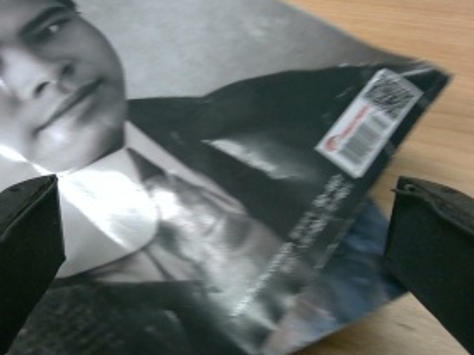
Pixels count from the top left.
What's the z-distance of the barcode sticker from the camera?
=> About 0.111 metres from the camera.
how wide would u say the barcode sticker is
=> Just about 0.014 metres.
